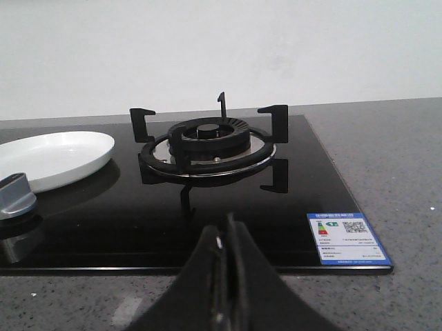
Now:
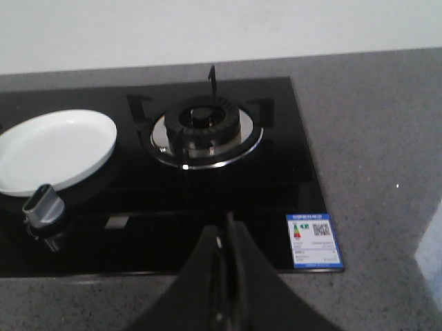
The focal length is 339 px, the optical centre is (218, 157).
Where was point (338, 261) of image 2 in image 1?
[382, 258]
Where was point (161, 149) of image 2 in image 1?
[161, 161]
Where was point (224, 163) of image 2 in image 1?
[232, 171]
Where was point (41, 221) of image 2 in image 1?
[2, 211]
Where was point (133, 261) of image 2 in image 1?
[105, 258]
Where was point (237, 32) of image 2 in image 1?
[249, 81]
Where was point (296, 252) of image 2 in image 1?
[323, 248]
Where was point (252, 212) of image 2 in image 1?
[263, 212]
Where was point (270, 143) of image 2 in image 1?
[285, 162]
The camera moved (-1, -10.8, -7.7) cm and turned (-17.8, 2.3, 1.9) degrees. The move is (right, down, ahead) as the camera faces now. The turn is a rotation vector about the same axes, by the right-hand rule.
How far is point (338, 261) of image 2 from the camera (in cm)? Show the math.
In image 1: (382, 258)
Lens distortion: small
Corrected for the turn = (382, 258) rotated by (17.8, -2.3, -1.9) degrees = (361, 144)
Parallax in y = 144 - 261 = -117 px
Pixels from centre = 144 - 157 = -13 px
Depth = (focal length * move down - pixels from centre * move ahead) / parallax = (339 * (-10.8) - (-13) * (-7.7)) / (-117) = (-3661.2 - 100.1) / (-117) = -3761.3 / (-117) = 32.1 cm
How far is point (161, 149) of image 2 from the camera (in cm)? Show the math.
In image 1: (161, 161)
Lens distortion: small
Corrected for the turn = (161, 161) rotated by (17.8, -2.3, -1.9) degrees = (142, 54)
Parallax in y = 54 - 149 = -95 px
Pixels from centre = 54 - 157 = -103 px
Depth = (focal length * move down - pixels from centre * move ahead) / parallax = (339 * (-10.8) - (-103) * (-7.7)) / (-95) = (-3661.2 - 793.1) / (-95) = -4454.3 / (-95) = 46.9 cm
